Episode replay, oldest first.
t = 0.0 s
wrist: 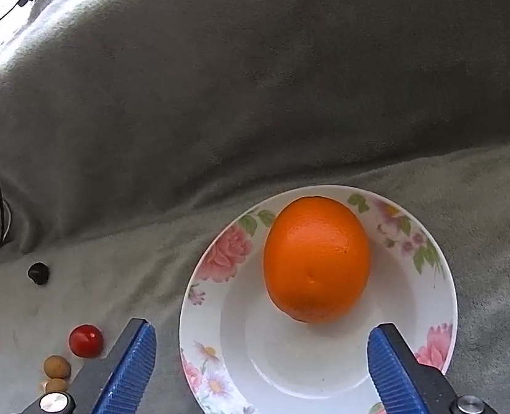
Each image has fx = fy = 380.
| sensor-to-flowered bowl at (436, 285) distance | 7.9 in. |
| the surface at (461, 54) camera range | 8.2 in. |
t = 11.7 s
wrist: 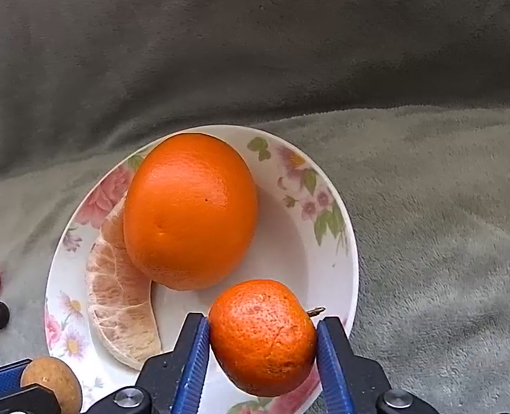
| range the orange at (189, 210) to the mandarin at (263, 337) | 2.7 in. |
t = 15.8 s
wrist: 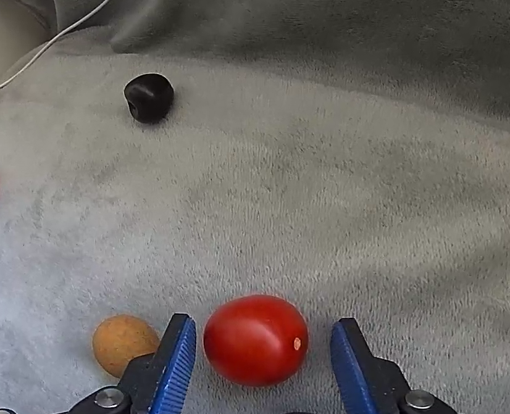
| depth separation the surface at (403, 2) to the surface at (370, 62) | 1.5 in. |
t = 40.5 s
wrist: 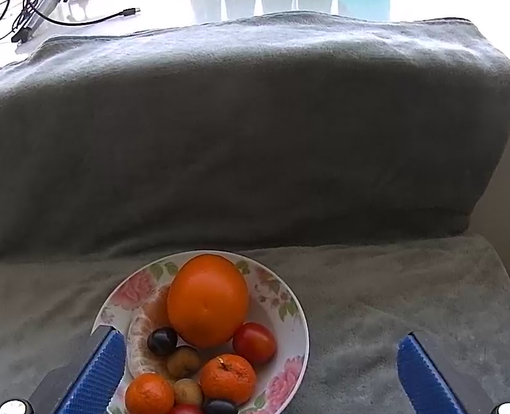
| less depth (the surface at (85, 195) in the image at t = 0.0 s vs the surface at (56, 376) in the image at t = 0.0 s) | The surface at (56, 376) in the image at t = 0.0 s. |
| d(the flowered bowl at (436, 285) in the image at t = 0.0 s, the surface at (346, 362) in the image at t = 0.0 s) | 3.0 in. |
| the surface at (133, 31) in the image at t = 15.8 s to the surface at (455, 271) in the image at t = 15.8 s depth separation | 4.7 in. |
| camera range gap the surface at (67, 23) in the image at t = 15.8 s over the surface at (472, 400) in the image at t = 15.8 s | 6.3 in. |
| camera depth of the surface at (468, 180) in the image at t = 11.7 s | 7.1 in. |
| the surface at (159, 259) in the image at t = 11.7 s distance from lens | 6.3 in. |
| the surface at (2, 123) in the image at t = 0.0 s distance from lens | 10.5 in. |
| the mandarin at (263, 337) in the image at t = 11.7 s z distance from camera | 4.3 in. |
